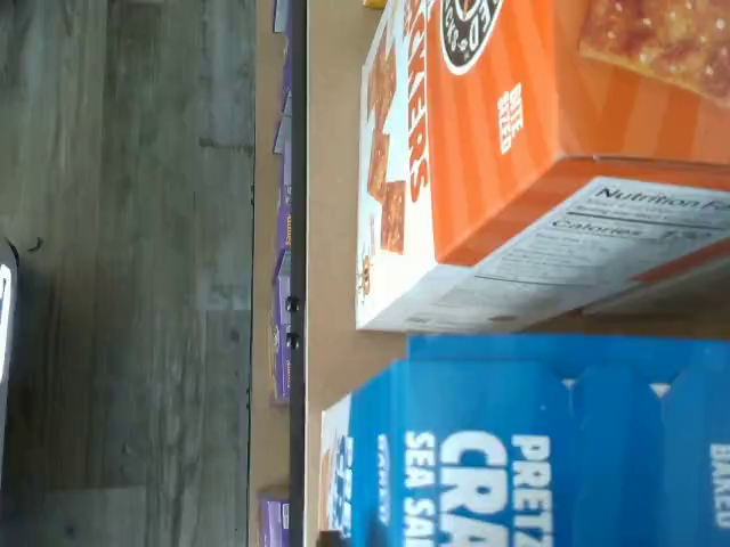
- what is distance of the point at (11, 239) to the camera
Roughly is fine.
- Its depth is about 100 centimeters.
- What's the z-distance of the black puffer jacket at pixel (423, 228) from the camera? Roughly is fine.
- I don't see the black puffer jacket anywhere in the frame.
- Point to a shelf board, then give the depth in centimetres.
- (331, 228), 34 centimeters
